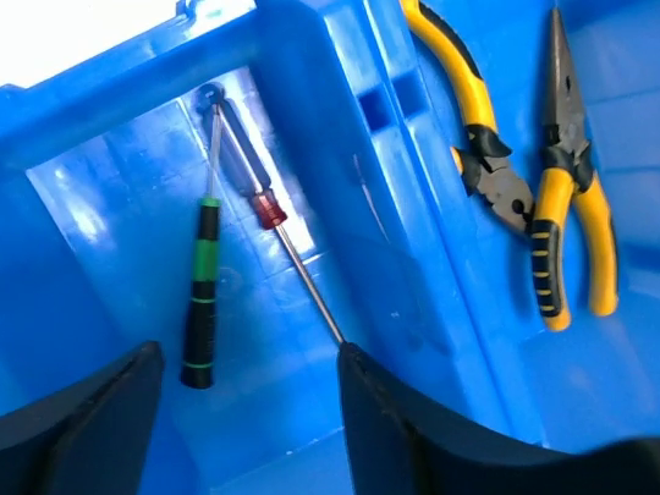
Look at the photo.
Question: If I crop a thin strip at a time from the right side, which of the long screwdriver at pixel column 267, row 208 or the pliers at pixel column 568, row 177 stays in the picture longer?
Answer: the long screwdriver

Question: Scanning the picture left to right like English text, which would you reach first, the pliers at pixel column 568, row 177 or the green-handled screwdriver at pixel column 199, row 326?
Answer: the green-handled screwdriver

